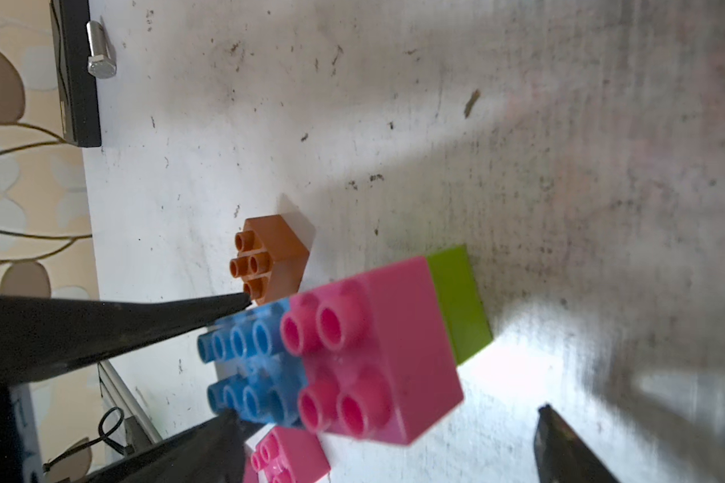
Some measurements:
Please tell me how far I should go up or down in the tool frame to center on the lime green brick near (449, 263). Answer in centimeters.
2.3 centimeters up.
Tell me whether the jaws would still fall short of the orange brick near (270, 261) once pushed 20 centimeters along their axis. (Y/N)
N.
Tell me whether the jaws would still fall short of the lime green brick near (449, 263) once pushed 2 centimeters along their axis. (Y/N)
Y.
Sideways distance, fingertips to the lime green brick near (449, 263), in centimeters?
1.8 centimeters right.
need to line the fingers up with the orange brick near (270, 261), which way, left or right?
Left.
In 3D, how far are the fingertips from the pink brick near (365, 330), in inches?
About 1.3 inches.
